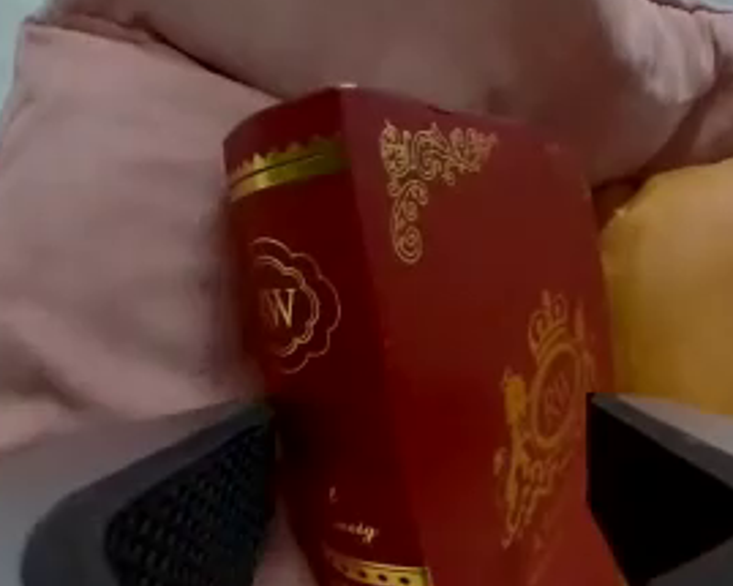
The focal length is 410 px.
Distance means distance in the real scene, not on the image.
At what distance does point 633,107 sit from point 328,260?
244 mm

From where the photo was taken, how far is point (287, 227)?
0.078m

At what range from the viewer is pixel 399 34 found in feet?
0.381

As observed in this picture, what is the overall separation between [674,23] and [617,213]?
0.530 ft

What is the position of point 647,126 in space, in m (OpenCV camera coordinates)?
(0.199, -0.113, 0.233)

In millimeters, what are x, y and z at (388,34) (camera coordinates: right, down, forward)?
(5, -82, 115)

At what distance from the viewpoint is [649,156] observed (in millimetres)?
270

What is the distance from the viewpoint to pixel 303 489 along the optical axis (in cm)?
11.1

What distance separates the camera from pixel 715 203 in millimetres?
226

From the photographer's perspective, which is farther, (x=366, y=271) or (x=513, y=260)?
(x=513, y=260)

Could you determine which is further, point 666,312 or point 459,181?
point 666,312

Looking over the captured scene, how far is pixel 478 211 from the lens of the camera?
10.1cm

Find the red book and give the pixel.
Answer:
(440, 429)

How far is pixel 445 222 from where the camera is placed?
9.9 cm

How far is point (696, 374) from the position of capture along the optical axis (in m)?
0.218

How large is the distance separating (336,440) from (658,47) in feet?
0.964

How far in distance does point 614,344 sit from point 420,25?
0.786 feet

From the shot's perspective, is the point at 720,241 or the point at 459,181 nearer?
the point at 459,181
